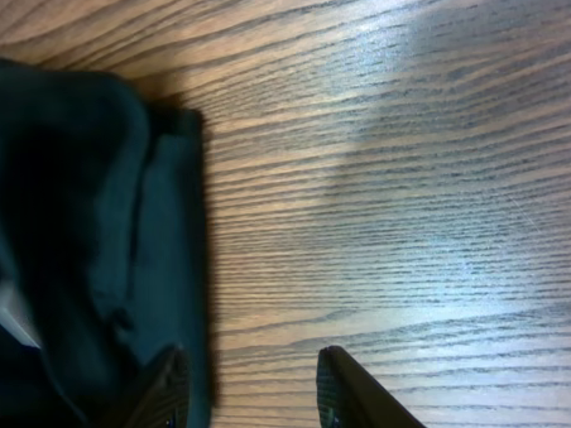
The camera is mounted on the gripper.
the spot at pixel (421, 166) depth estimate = 15.3 centimetres
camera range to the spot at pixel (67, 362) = 19.7 centimetres
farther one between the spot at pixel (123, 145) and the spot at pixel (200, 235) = the spot at pixel (200, 235)
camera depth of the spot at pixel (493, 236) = 15.5 centimetres
